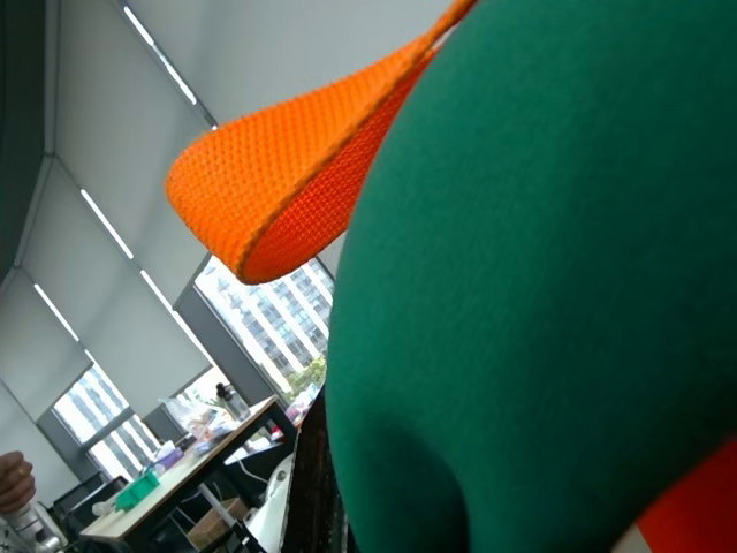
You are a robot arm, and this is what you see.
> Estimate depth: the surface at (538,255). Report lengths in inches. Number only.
1.8
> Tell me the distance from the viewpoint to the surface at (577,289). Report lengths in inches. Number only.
1.8
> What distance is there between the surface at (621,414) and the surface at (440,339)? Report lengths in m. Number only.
0.021
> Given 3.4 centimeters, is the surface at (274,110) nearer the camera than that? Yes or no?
No
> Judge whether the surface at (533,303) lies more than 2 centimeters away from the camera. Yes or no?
Yes
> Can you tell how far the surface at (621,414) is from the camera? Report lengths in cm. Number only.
4.9
